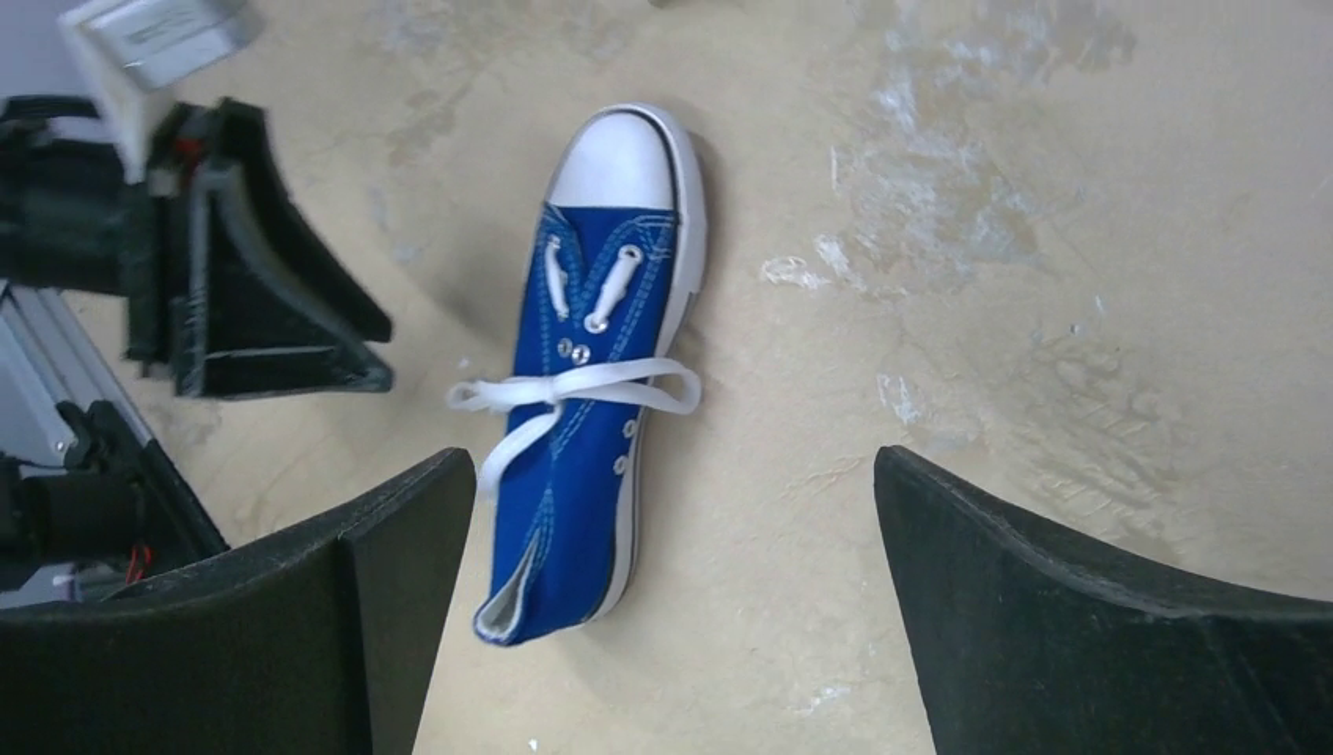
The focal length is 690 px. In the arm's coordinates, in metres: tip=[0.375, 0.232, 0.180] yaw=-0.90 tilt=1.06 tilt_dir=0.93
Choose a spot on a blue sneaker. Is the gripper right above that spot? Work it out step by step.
Blue sneaker: pixel (618, 250)
Going straight down, the gripper lands at: (835, 460)
Gap right in the picture ≈ -0.085 m
Gap up in the picture ≈ 0.093 m
Picture right, in the arm's axes = (cos(yaw), sin(yaw)) = (cos(-0.90), sin(-0.90)) = (0.622, -0.783)
Picture up, in the arm's axes = (-sin(yaw), cos(yaw)) = (0.783, 0.622)
Move = gap right * picture right + gap up * picture up = -0.085 * (0.622, -0.783) + 0.093 * (0.783, 0.622) = (0.020, 0.124) m
New position = tip + move = (0.375, 0.232) + (0.020, 0.124) = (0.395, 0.356) m
Length of the move = sqrt(0.020^2 + 0.124^2) = 0.126 m
Lined up (within 0.02 m)? 0.126 >= 0.02, so no
